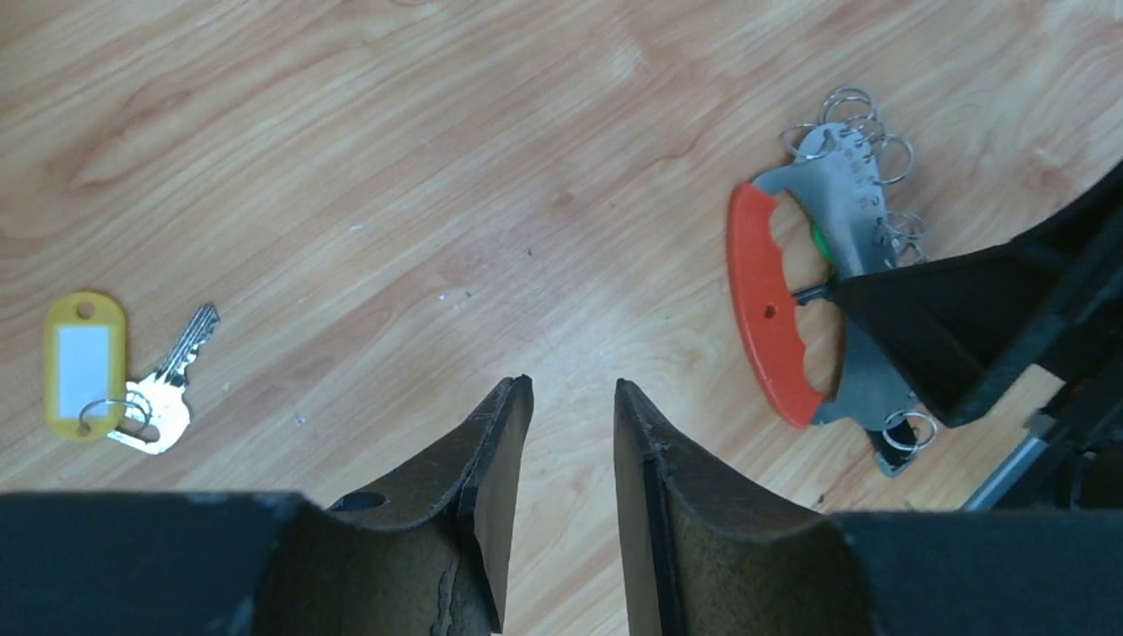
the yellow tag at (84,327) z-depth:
186 mm
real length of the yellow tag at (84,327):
49 mm
